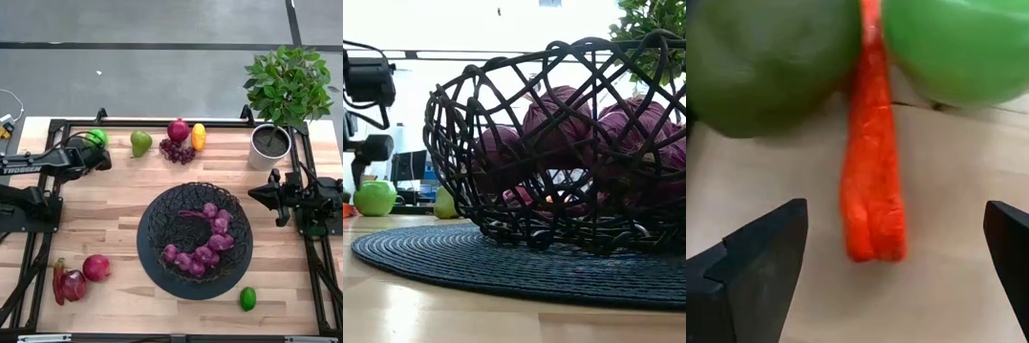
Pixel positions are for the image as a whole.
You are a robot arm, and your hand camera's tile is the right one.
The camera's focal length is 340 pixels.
In this wrist-cam shot, is the green apple at <987, 29> right of the fingers? yes
Is the duller green fruit at <769, 56> found on the right side of the jaws from the camera's view? no
In the hand cam, gripper up or down to aim squarely at the green apple at <987, 29>? up
how much further forward from the fingertips to the duller green fruit at <769, 56>
No need to be exact. Spell it out. three centimetres
How far forward is the green apple at <987, 29>, measured from the fingertips along where the gripper points? No need to be exact. Spell it out. three centimetres
